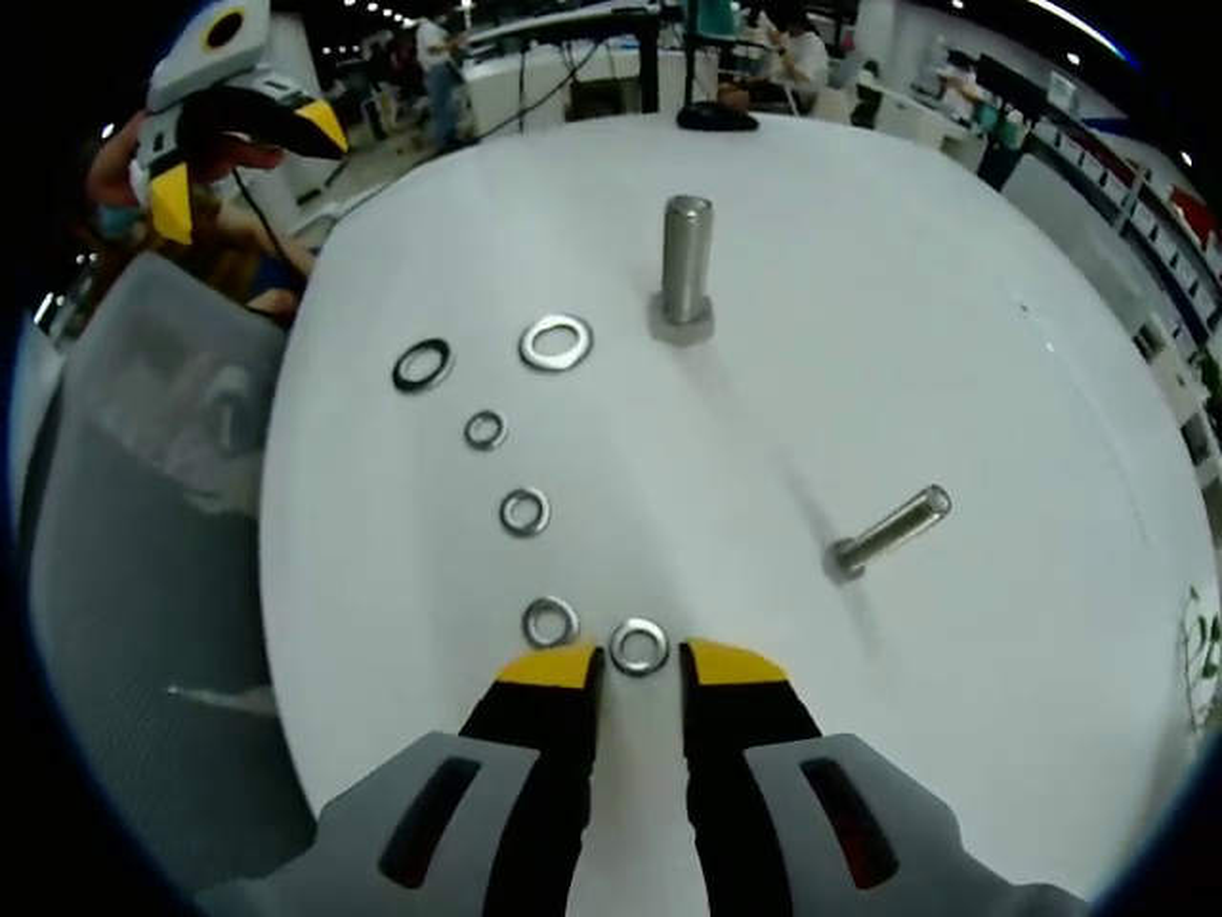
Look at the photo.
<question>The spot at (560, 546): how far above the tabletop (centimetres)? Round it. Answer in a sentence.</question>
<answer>Its height is 0 centimetres.</answer>
